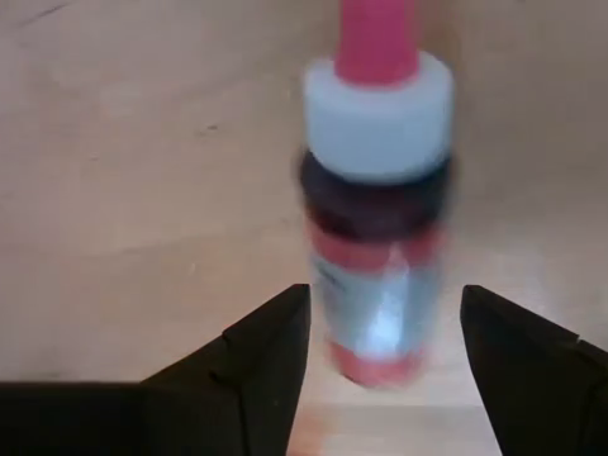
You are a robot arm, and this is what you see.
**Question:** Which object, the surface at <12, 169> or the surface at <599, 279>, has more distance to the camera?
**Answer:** surface at <12, 169>

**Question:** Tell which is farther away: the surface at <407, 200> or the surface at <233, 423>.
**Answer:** surface at <407, 200>

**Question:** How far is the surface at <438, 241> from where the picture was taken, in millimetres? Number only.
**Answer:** 124

